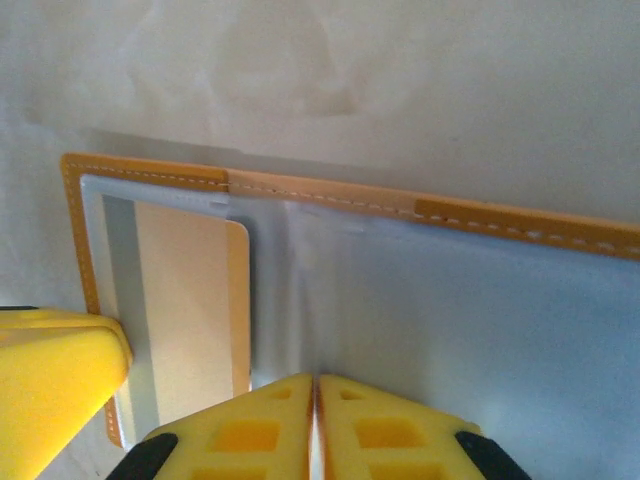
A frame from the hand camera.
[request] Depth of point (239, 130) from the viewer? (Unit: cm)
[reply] 8.9 cm
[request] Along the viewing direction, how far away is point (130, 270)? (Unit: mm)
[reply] 121 mm
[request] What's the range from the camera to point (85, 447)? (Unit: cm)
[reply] 16.9 cm
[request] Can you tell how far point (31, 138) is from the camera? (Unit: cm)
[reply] 13.2 cm
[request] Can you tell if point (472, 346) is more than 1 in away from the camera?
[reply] Yes
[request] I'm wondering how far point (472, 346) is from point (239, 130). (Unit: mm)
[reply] 67 mm
